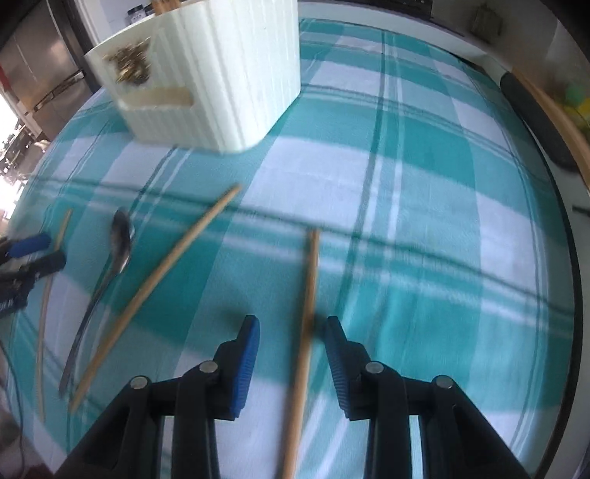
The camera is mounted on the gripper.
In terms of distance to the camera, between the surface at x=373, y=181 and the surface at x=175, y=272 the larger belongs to the surface at x=373, y=181.
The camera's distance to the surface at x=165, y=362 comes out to 11.3 centimeters.
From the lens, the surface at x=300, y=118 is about 19.4 centimeters away.
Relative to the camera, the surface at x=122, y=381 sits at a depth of 10.5 centimeters.
